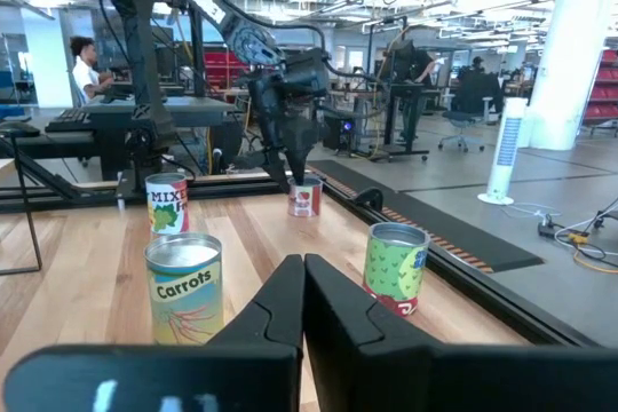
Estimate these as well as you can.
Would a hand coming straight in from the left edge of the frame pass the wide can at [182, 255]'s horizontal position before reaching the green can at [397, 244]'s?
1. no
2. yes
2.
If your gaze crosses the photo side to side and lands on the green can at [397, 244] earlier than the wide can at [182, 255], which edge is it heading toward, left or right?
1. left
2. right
1.
